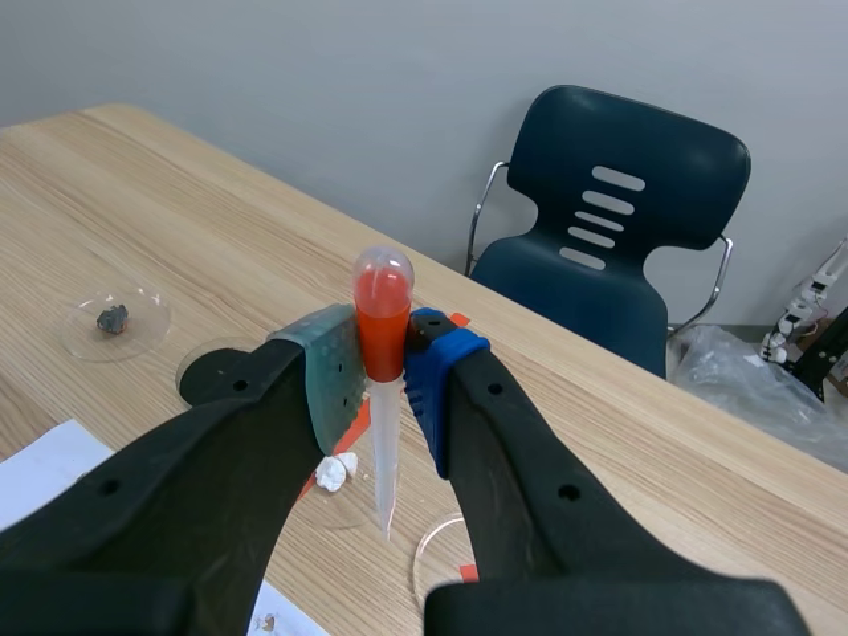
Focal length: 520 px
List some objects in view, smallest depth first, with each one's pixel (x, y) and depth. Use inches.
1. white paper sheet: [40, 472]; 14.5 in
2. clear petri dish: [444, 554]; 14.8 in
3. white crumpled material: [331, 473]; 15.4 in
4. black round object: [196, 382]; 17.5 in
5. dark rock: [114, 319]; 18.0 in
6. clear petri dish: [211, 361]; 18.3 in
7. clear petri dish: [149, 316]; 19.3 in
8. dark blue chair: [614, 180]; 42.2 in
9. clear plastic bag: [714, 366]; 62.0 in

